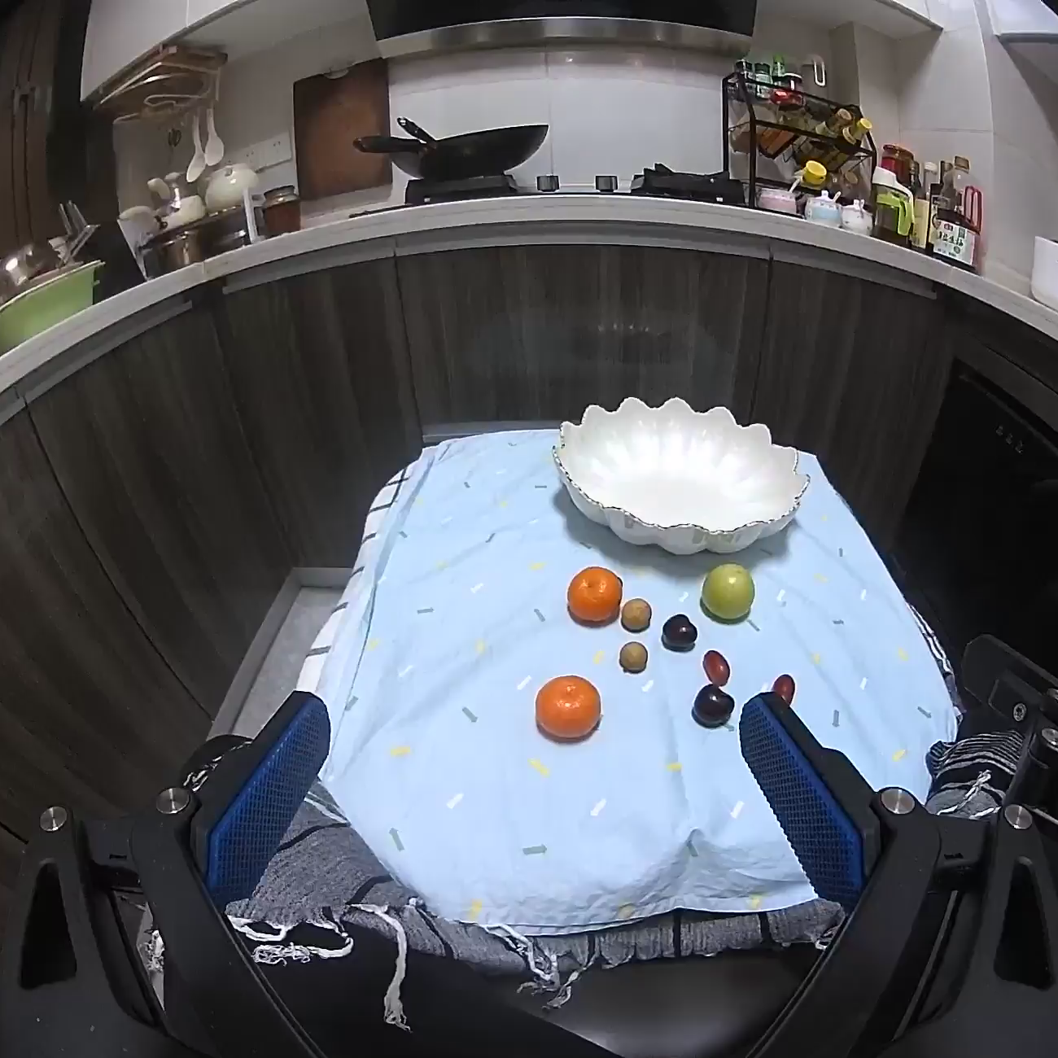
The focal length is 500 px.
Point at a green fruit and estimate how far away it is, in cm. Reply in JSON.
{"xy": [727, 592], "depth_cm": 40.7}
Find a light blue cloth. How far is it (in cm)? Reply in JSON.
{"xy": [540, 781], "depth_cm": 31.5}
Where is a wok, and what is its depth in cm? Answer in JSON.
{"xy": [458, 150], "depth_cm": 69.4}
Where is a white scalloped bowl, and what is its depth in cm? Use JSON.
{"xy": [676, 481], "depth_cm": 59.5}
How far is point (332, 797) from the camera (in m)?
0.301
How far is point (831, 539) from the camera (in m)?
0.495
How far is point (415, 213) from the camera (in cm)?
59.9
